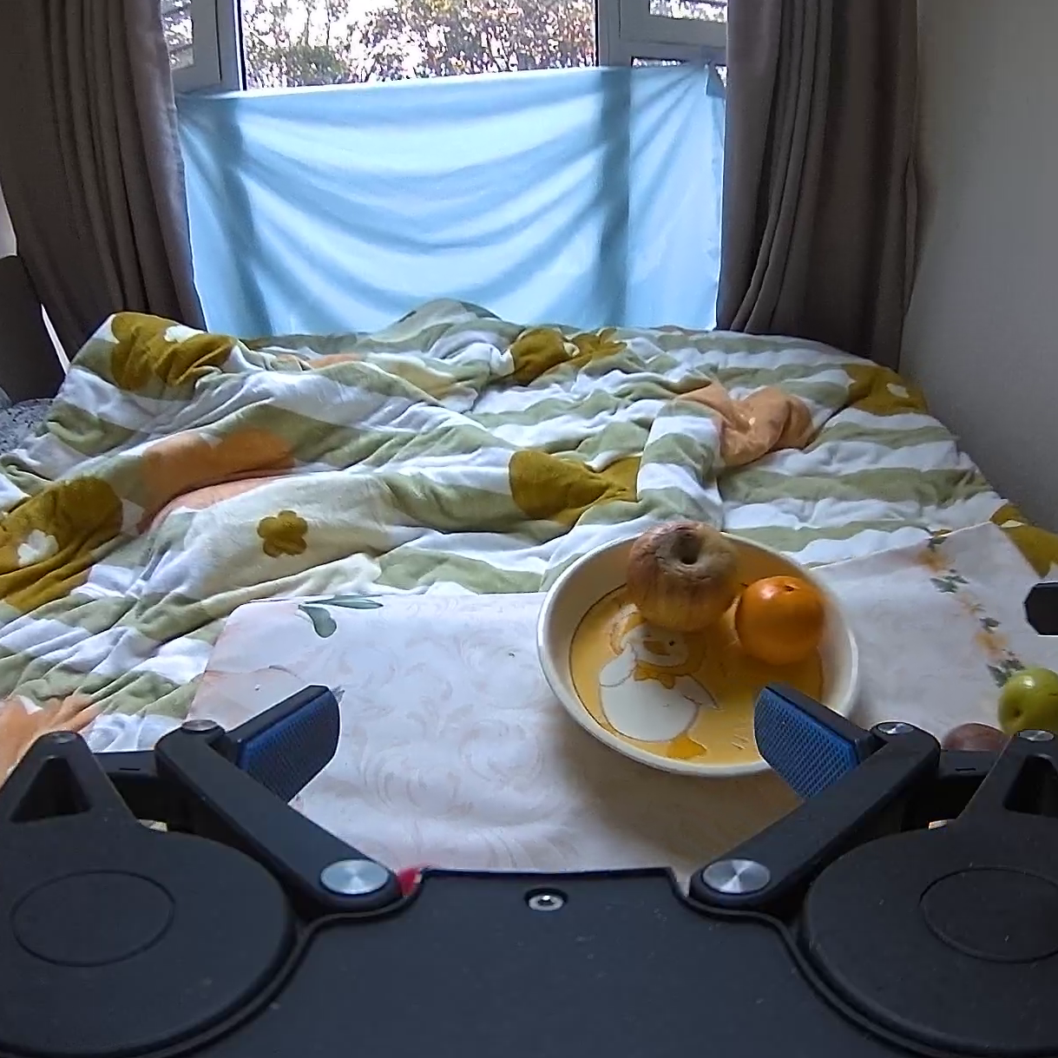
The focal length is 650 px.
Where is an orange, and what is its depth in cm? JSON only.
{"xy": [780, 620], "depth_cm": 36.3}
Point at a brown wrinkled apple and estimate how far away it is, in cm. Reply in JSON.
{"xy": [682, 574], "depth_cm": 37.8}
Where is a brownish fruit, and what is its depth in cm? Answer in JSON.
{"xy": [971, 734], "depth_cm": 29.9}
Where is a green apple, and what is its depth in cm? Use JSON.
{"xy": [1034, 699], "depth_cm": 30.7}
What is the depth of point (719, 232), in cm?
143.2
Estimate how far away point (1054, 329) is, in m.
0.793
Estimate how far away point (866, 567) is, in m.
0.483
